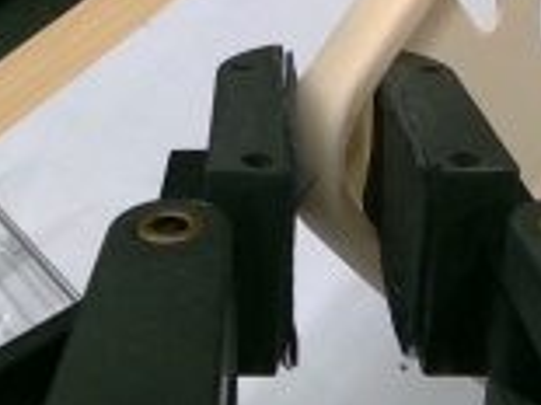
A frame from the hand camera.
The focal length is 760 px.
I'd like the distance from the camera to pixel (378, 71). It's roughly 0.101 metres from the lens.
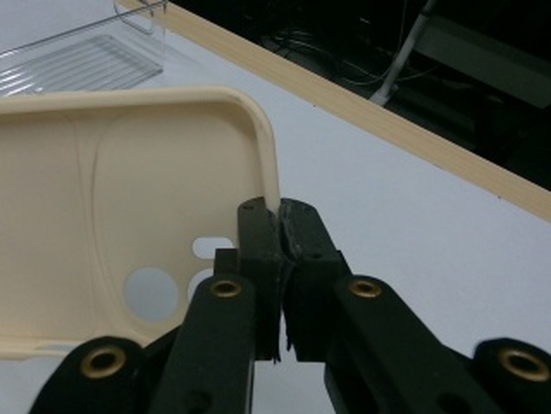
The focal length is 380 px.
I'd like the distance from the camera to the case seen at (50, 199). It's roughly 0.095 metres from the lens.
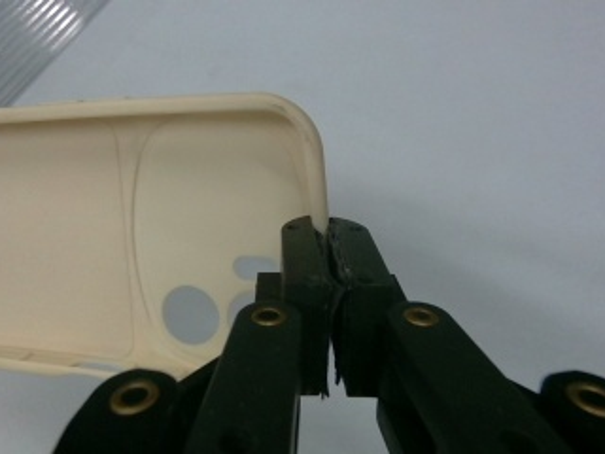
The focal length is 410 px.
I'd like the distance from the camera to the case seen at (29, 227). It's roughly 0.099 metres from the lens.
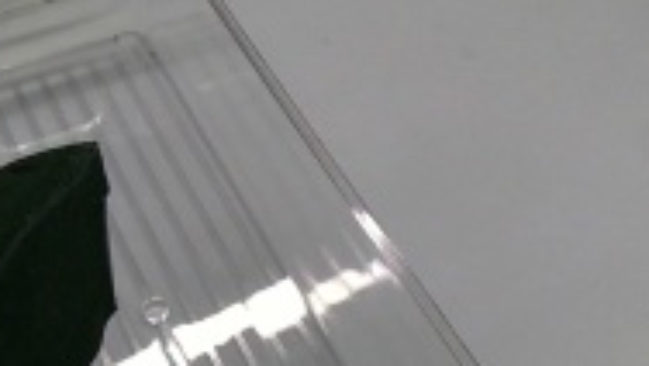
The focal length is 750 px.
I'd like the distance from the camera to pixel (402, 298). It's roughly 0.263 metres from the lens.
